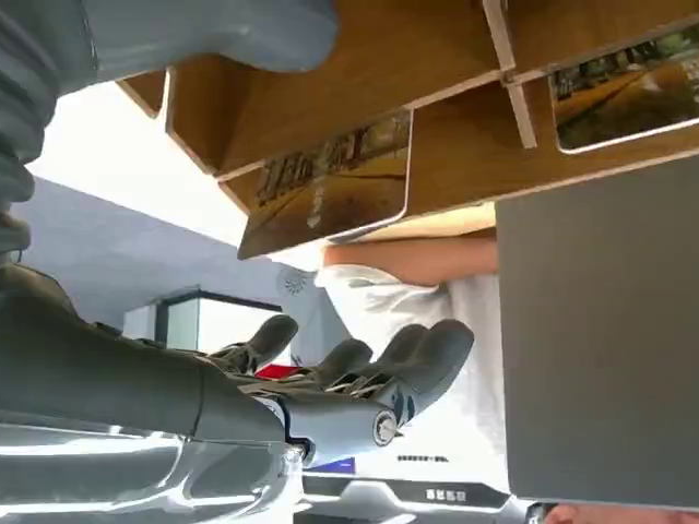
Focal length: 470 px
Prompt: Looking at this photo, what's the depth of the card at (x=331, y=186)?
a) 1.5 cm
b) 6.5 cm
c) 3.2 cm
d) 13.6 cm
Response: d

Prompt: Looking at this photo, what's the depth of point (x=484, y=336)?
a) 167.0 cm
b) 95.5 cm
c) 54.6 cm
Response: c

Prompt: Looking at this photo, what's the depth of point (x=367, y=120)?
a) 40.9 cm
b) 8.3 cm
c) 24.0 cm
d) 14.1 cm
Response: d

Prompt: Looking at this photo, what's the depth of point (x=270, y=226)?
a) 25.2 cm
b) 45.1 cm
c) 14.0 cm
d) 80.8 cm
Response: c

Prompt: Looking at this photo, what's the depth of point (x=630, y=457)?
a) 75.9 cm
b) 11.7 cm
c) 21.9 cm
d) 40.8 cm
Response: c

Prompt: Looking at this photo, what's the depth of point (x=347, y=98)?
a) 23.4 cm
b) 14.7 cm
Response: b

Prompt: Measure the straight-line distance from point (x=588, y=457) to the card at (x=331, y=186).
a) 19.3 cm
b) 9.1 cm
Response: a

